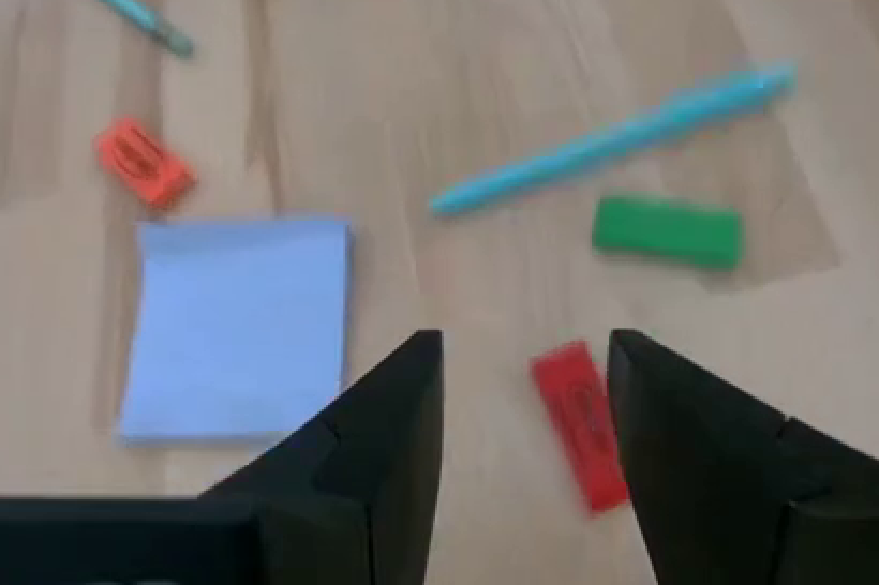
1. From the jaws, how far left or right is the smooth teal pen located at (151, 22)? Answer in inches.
Roughly 5.8in to the left.
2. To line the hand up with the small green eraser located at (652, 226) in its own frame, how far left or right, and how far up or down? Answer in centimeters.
Go 5.7cm to the right and 2.5cm down.
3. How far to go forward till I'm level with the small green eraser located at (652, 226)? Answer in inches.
5.1in in the pointing direction.
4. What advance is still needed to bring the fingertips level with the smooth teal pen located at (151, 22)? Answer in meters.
The smooth teal pen located at (151, 22): 0.224m.
